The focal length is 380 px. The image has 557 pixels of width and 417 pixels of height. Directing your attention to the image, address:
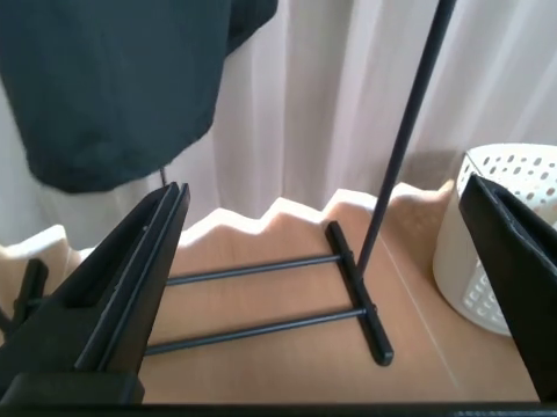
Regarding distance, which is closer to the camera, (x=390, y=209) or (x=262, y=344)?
(x=262, y=344)

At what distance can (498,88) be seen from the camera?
957 mm

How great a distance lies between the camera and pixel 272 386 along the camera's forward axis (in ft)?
2.552

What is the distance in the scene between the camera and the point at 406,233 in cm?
111.7

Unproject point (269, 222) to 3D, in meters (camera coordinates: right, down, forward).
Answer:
(-0.025, 0.042, 1.123)

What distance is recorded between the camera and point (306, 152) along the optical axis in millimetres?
1013

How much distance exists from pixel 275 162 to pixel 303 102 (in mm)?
186

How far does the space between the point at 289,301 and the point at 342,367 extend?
19.8 centimetres

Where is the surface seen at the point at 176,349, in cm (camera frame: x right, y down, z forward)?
(-21.6, 30.0, 81.8)

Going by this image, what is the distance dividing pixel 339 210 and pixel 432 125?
0.362 meters

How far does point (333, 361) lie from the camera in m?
0.822

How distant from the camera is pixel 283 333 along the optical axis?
86.4 centimetres

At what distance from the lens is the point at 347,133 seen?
1.020m

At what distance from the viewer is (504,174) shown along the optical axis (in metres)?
0.947

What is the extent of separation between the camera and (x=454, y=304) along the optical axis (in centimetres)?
90.7

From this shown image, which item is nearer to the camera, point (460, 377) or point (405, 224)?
point (460, 377)

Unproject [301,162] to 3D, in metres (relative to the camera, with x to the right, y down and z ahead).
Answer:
(0.062, -0.126, 1.041)

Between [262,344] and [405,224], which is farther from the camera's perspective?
[405,224]

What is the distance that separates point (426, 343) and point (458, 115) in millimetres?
600

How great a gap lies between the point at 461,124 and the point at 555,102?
0.289 metres

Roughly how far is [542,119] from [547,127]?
0.049 meters
